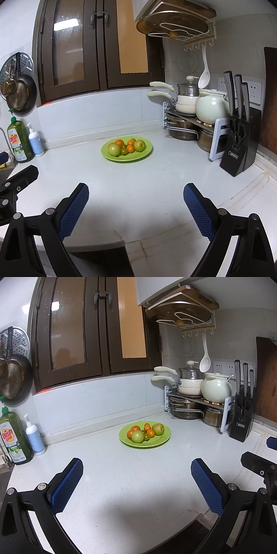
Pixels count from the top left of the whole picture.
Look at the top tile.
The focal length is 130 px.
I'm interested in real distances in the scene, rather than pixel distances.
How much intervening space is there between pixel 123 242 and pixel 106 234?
4.1cm

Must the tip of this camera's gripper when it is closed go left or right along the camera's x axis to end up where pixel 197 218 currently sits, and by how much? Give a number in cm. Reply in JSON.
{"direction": "right", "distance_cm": 4.6}

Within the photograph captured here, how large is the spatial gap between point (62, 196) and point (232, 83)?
590 millimetres

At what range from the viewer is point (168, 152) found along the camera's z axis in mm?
531

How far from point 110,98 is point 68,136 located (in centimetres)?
30.8

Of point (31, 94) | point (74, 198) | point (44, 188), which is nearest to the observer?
point (74, 198)

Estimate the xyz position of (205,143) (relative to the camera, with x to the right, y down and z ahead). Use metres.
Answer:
(0.286, 0.017, 0.507)

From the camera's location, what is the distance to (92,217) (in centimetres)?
25.8

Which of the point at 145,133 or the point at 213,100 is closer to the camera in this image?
the point at 213,100

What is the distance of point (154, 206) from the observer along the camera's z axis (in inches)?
11.47

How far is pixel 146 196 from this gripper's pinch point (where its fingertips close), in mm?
224

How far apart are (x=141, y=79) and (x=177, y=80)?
0.217 metres

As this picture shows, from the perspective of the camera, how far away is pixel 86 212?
272mm

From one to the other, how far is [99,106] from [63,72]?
1.029 feet

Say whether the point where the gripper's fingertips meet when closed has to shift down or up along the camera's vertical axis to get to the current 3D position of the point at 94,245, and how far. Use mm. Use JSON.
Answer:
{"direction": "down", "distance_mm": 173}

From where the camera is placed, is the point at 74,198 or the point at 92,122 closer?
the point at 74,198

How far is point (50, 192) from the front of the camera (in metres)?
0.327

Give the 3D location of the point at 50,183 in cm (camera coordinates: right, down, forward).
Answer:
(-31.2, 15.4, 36.6)

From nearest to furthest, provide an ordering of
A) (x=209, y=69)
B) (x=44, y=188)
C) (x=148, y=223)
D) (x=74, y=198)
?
(x=74, y=198) < (x=148, y=223) < (x=44, y=188) < (x=209, y=69)

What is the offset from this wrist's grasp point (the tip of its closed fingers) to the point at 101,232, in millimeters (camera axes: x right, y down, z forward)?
(-79, 158, 95)

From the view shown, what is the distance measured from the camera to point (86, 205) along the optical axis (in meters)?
0.294

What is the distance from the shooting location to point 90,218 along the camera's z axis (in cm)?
25.6

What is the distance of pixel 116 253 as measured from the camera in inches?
7.37

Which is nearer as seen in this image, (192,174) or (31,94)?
(192,174)

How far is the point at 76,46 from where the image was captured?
54.6 cm

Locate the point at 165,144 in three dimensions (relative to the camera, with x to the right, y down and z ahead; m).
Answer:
(0.124, 0.028, 0.601)

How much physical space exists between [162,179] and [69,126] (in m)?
0.543
